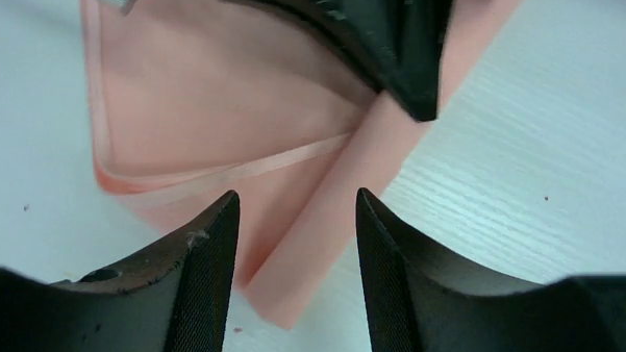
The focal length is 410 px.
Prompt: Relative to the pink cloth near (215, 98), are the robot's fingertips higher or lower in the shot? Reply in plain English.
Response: The robot's fingertips are lower in the shot.

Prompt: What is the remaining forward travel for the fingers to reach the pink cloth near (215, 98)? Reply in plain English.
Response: Looking down the gripper's axis, the fingertips are behind the pink cloth near (215, 98) by 9.3 cm.

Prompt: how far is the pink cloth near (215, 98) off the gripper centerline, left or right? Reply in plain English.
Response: For the fingers to line up with the pink cloth near (215, 98), the hand should shift 4.7 cm to the left.

